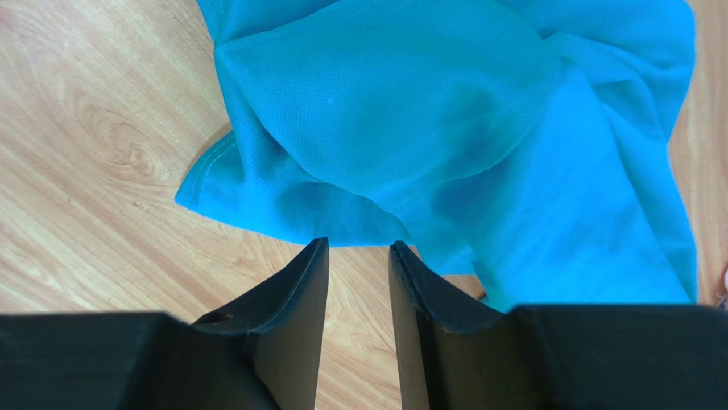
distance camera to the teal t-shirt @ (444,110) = 16 centimetres
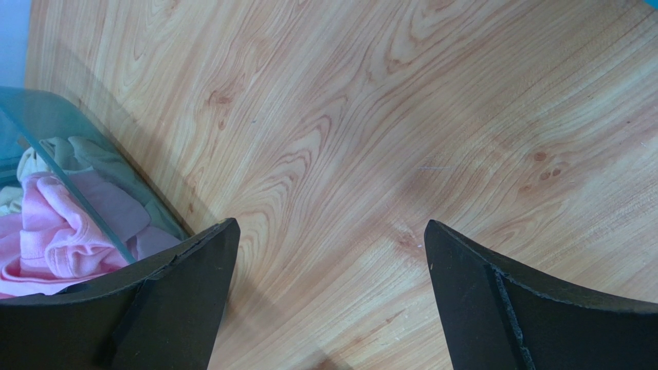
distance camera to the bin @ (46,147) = 26 centimetres
